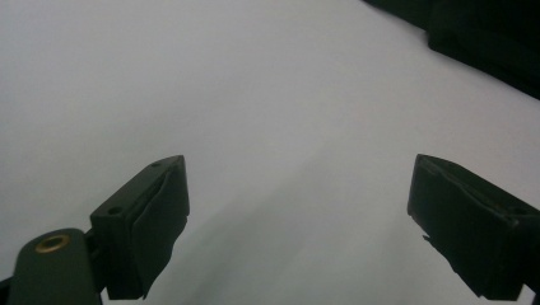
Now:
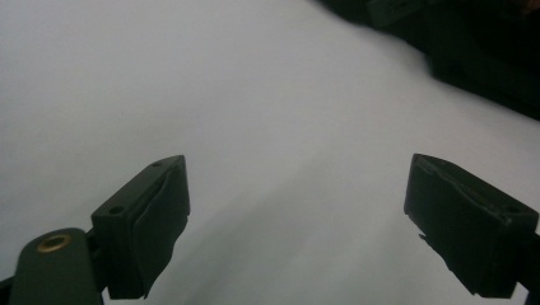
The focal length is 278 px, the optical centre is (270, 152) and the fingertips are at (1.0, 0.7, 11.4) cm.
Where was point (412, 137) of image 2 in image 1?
[415, 133]
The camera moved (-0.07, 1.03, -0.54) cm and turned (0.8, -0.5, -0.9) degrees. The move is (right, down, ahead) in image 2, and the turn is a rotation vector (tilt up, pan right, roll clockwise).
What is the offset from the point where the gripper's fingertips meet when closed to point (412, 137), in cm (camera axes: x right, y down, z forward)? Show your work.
In image 1: (415, 133)
Lens distortion: small
Without the rotation = (415, 133) rotated by (-0.8, 0.5, 0.9) degrees = (418, 139)
Shift in x = 418 − 412 = 6 px, too small to triangulate
Estimated depth ≈ 17.7 cm
Right of the camera = (x − centre x) × depth / focal length = (412 − 270) × 17.7 / 278 = 9.0 cm
Down from the camera = (y − centre y) × depth / focal length = (137 − 152) × 17.7 / 278 = -1.0 cm
Offset = (right, down, depth) − fingertips = (9.0, -1.0, 17.7) − (1.0, 0.7, 11.4) = (8.0, -1.7, 6.3) cm
Between the fingers? no
